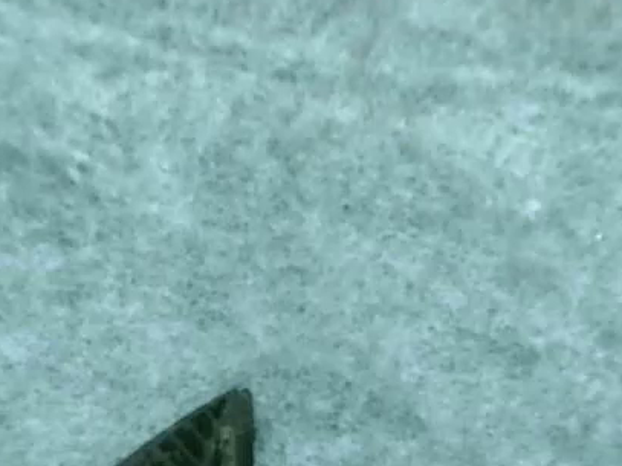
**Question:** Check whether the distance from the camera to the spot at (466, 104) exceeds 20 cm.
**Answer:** Nope

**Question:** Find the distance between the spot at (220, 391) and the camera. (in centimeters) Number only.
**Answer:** 11.7

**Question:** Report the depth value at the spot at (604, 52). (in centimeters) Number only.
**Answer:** 11.1

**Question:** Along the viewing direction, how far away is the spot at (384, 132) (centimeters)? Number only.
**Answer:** 11.2

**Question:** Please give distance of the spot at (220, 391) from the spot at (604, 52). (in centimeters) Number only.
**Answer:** 8.3

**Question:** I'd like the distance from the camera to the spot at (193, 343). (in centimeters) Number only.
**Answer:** 11.6

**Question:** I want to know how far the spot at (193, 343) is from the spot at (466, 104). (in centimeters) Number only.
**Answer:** 6.0

